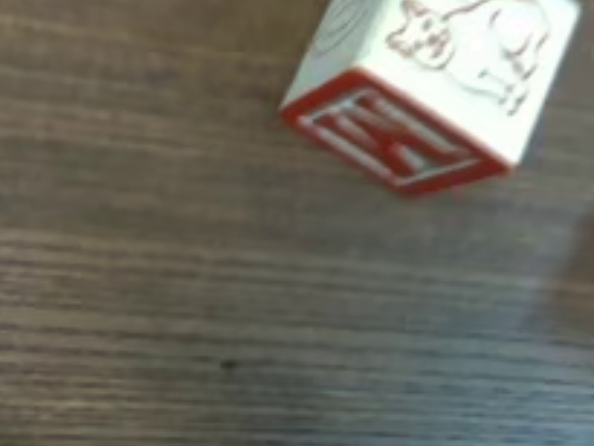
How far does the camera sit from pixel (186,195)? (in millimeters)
152 millimeters
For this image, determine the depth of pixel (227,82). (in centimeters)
15.8 centimeters
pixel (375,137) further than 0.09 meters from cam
yes
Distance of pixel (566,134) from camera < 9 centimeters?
no
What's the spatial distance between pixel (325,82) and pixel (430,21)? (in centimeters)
1.7 centimeters
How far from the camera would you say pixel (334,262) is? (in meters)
0.162 meters
